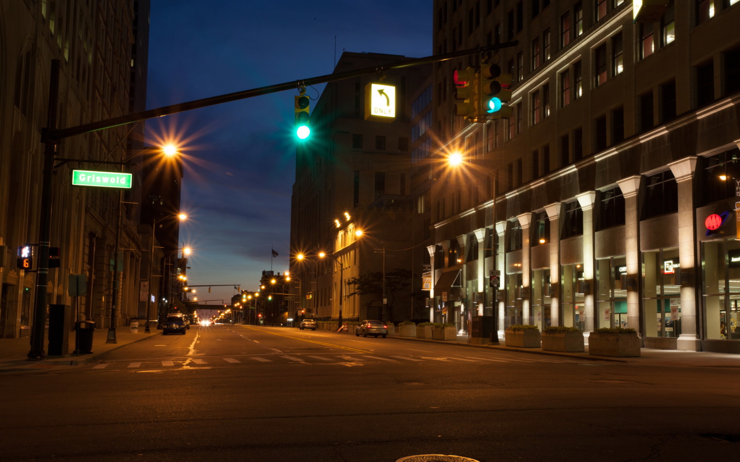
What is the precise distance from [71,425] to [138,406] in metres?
1.93

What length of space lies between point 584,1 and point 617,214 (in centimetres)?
1458

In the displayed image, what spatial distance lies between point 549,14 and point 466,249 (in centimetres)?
2364

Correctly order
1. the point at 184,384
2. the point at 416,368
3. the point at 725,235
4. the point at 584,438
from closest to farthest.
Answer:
the point at 584,438 → the point at 184,384 → the point at 416,368 → the point at 725,235

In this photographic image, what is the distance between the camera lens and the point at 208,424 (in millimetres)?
9484

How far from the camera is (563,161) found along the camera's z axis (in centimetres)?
4819

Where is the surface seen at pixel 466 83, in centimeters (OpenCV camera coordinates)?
(204, -311, 1434)

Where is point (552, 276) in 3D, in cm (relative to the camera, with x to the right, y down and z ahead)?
(1286, 323, 4788)

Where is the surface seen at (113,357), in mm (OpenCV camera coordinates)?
(-9787, 4844, 26000)

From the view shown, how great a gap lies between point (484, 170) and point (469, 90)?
4746cm

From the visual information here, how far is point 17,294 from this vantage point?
37438 millimetres

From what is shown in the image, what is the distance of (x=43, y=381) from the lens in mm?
15906

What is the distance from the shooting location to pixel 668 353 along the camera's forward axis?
104 feet

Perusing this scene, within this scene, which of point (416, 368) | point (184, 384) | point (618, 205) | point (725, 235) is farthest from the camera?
point (618, 205)

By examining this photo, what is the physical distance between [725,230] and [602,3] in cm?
1846

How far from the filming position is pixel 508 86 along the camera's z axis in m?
14.6

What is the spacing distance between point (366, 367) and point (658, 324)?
2298cm

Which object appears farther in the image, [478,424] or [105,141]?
[105,141]

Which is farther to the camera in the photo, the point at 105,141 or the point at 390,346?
the point at 105,141

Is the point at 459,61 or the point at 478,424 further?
the point at 459,61

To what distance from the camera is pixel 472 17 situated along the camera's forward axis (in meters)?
64.8

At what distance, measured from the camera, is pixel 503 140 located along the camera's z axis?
58062 mm

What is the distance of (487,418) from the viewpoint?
10172 mm
